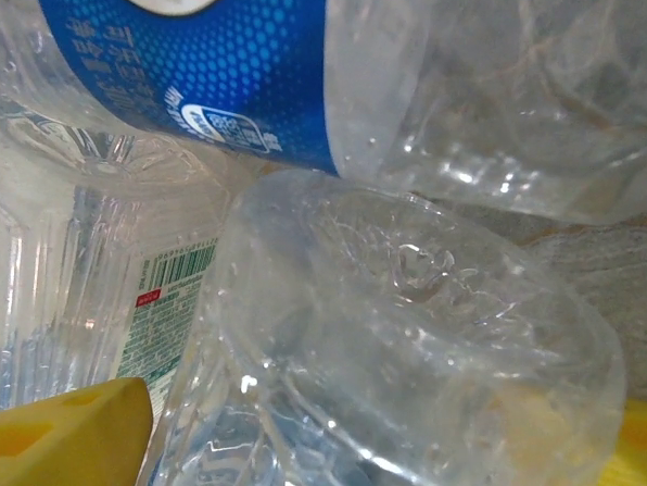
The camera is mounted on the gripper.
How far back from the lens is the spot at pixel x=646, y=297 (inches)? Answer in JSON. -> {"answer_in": 3.0}
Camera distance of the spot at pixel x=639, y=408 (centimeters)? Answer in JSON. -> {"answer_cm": 7.3}
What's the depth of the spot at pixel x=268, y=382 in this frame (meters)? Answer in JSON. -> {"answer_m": 0.120}
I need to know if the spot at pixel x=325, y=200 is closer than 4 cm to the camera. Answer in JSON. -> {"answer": false}
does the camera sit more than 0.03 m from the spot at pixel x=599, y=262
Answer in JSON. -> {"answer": true}
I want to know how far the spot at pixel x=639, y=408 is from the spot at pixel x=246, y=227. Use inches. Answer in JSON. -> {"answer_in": 3.7}
